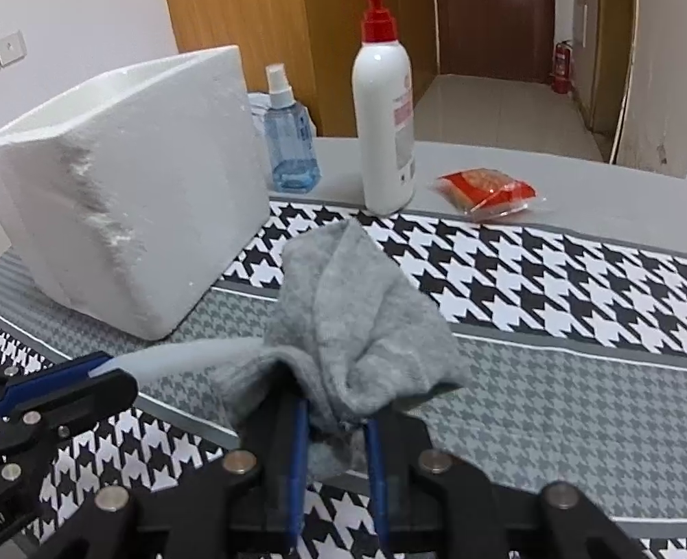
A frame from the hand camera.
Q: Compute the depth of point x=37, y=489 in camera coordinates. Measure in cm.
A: I'd estimate 9.2 centimeters.
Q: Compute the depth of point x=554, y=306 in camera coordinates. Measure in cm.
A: I'd estimate 26.2 centimeters.
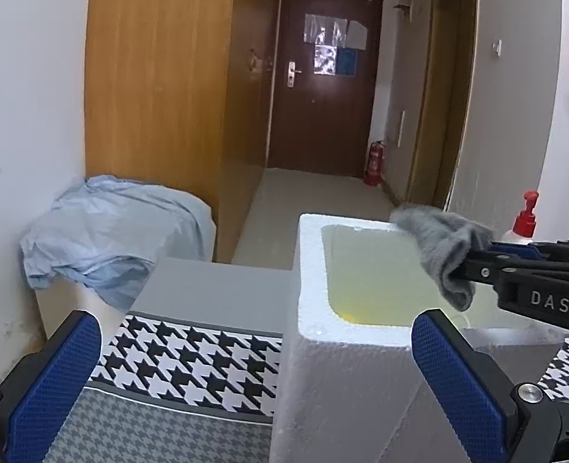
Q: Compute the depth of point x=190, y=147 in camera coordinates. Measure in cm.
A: I'd estimate 137.3 centimeters.
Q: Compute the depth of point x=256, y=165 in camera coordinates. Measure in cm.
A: I'd estimate 287.7 centimeters.
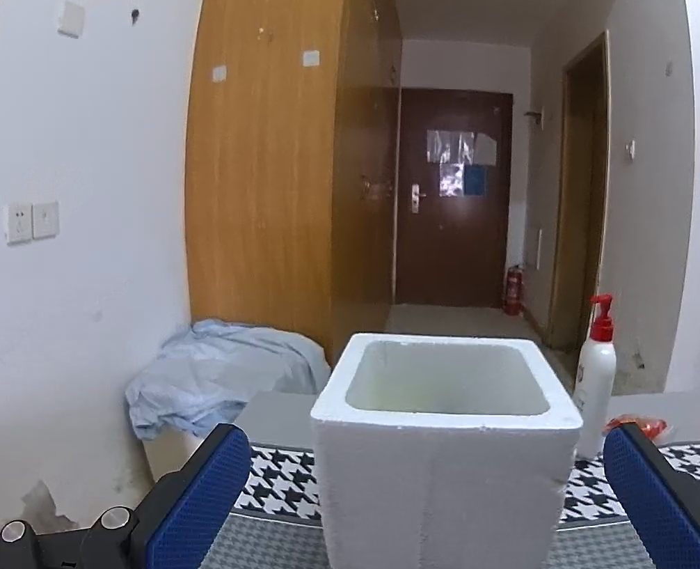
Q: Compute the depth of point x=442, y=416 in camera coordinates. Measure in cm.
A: I'd estimate 26.0 centimeters.
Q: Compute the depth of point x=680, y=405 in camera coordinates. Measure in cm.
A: I'd estimate 50.8 centimeters.
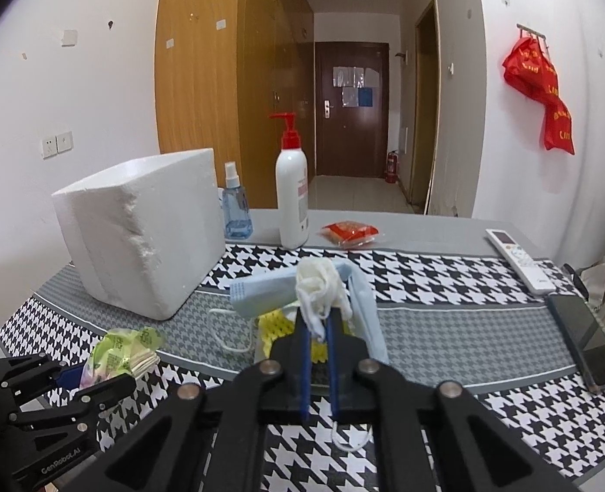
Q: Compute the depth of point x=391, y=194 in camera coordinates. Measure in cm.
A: I'd estimate 306.1 centimeters.
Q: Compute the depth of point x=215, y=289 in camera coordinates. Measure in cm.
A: I'd estimate 32.5 centimeters.
